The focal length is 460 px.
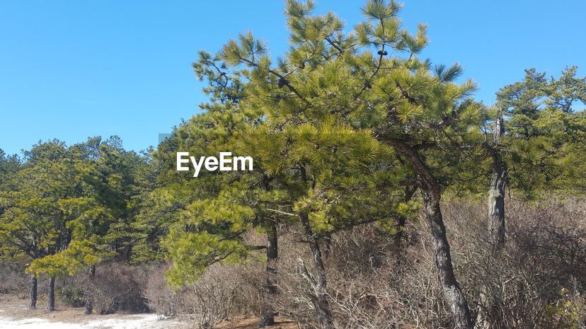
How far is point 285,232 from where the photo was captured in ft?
40.5

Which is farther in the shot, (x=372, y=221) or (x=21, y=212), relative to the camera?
(x=21, y=212)

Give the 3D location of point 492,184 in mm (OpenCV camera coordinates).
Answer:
(3370, 331, 7761)

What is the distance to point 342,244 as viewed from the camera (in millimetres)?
10330

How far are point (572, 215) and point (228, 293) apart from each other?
338 inches

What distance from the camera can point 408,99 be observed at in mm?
5147

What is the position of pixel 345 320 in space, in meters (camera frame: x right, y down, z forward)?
(1.00, 2.99, 8.88)

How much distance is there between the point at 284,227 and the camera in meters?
12.1

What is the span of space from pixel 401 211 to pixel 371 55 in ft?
13.4

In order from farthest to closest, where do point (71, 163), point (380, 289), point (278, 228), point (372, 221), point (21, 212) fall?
point (71, 163), point (21, 212), point (278, 228), point (372, 221), point (380, 289)

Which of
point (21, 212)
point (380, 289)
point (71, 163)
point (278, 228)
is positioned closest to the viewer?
point (380, 289)

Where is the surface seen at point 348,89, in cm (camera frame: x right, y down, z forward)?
(64, -87, 530)

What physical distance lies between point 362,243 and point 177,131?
7964mm

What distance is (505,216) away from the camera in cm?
892

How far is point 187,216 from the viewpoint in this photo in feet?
41.2

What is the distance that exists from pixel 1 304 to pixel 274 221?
20702 mm

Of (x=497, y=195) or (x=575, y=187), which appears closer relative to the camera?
(x=497, y=195)

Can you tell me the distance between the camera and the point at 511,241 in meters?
7.12

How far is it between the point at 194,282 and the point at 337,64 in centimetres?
884

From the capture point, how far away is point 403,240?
9793 millimetres

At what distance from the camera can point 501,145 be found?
6.50 m

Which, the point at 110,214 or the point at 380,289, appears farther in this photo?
the point at 110,214

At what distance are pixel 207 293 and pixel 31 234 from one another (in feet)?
43.0
